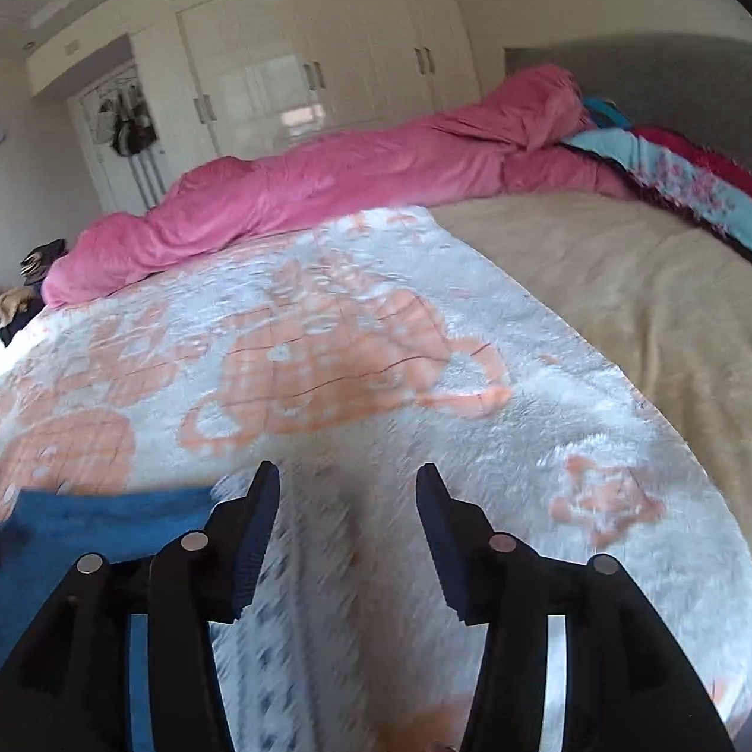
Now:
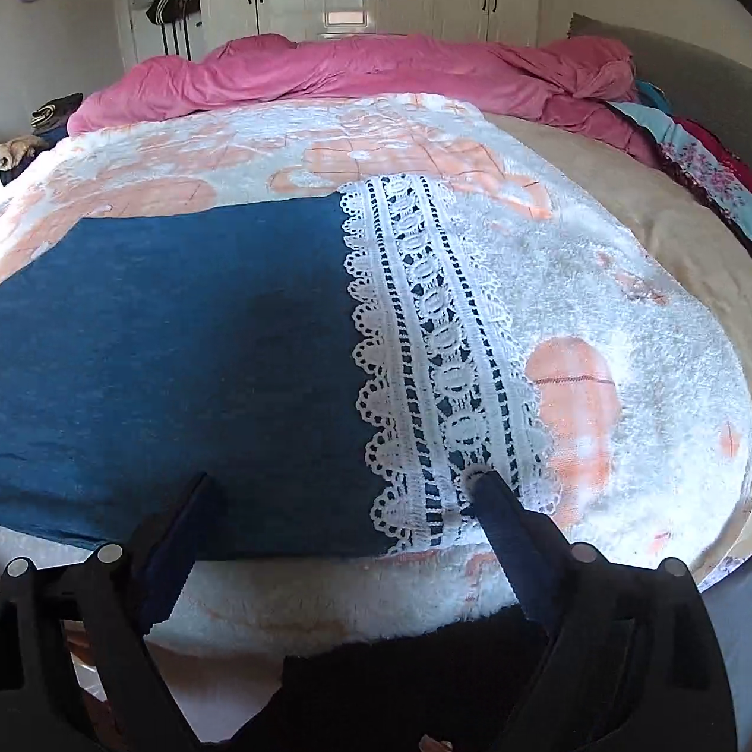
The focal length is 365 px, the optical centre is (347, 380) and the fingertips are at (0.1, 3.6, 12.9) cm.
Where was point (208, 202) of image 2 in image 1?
[127, 465]
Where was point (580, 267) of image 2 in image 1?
[531, 526]
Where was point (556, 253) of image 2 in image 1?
[500, 505]
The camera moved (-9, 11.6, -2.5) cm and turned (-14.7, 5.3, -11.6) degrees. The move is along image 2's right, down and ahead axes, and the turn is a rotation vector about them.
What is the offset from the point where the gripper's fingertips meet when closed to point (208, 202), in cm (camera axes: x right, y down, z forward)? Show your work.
Same point in image 1: (127, 465)
Lens distortion: too large to triangulate
Estimated depth ≈ 26.9 cm
Right of the camera ≈ -11.8 cm
Down from the camera ≈ -15.2 cm
From the fingertips = (right, down, depth) − fingertips = (-11.8, -15.2, 26.9) − (0.1, 3.6, 12.9) = (-11.9, -18.8, 14.0) cm
Would closing now pinch that exact spot? no
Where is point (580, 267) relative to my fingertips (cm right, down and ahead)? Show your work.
Same point in image 1: (531, 526)
Lens distortion: too large to triangulate
Estimated depth ≈ 19.3 cm
Right of the camera ≈ 15.1 cm
Down from the camera ≈ -7.3 cm
From the fingertips = (right, down, depth) − fingertips = (15.1, -7.3, 19.3) − (0.1, 3.6, 12.9) = (15.0, -10.9, 6.4) cm
Would closing now pinch that exact spot? no
